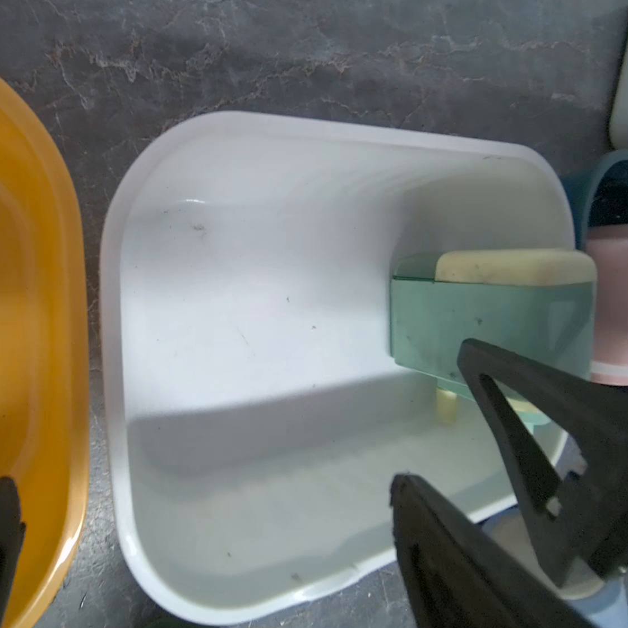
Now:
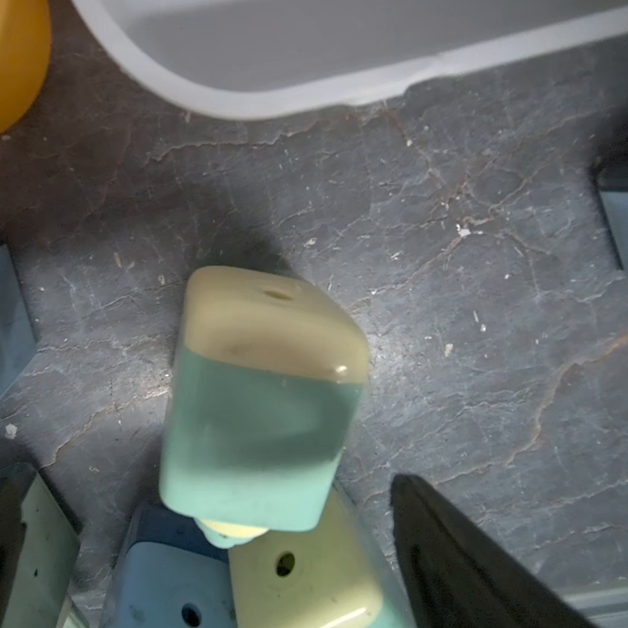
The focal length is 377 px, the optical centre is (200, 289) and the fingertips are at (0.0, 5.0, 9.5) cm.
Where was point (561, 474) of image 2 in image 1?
out of view
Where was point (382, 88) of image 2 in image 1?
[325, 593]
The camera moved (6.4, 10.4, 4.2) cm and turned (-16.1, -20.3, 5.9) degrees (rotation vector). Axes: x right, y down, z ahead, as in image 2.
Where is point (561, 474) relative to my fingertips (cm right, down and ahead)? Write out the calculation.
Match in image 1: out of view, so can't triangulate
Depth by eye: about 20.8 cm
Right of the camera: about 20.0 cm
Down from the camera: about 9.7 cm
From the fingertips = (right, down, depth) - fingertips = (20.0, 9.7, 20.8) - (0.0, 5.0, 9.5) = (20.0, 4.7, 11.3) cm
Would the fingertips close on that exact spot? no
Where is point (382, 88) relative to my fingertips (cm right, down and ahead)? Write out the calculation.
Match in image 1: (325, 593)
Lens distortion: small, but non-square pixels can throw off triangulation
Depth by eye: about 9.6 cm
Right of the camera: about 4.6 cm
Down from the camera: about -4.8 cm
From the fingertips = (right, down, depth) - fingertips = (4.6, -4.8, 9.6) - (0.0, 5.0, 9.5) = (4.6, -9.8, 0.1) cm
Would the fingertips close on that exact spot? no
